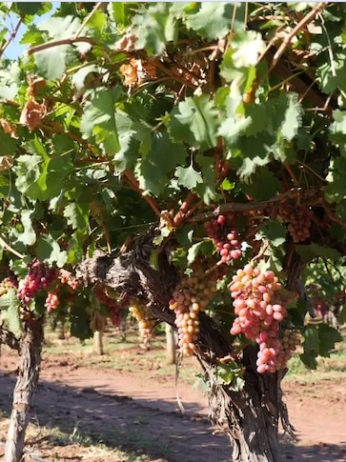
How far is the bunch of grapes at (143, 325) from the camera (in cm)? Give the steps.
Opposite edges: (133, 301), (150, 347)
Actual span ≈ 26.3 cm
Apparent span = √((150 − 133)² + (347 − 301)²) = 49 px
Focal length ≈ 690 px
Depth = focal length × actual span / apparent span = 690 × 26.3 / 49 = 370.3 cm
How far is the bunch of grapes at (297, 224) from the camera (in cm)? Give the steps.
Opposite edges: (295, 201), (295, 242)
Actual span ≈ 15.7 cm
Apparent span = 242 − 201 = 41 px
Depth = focal length × actual span / apparent span = 690 × 15.7 / 41 = 264.2 cm
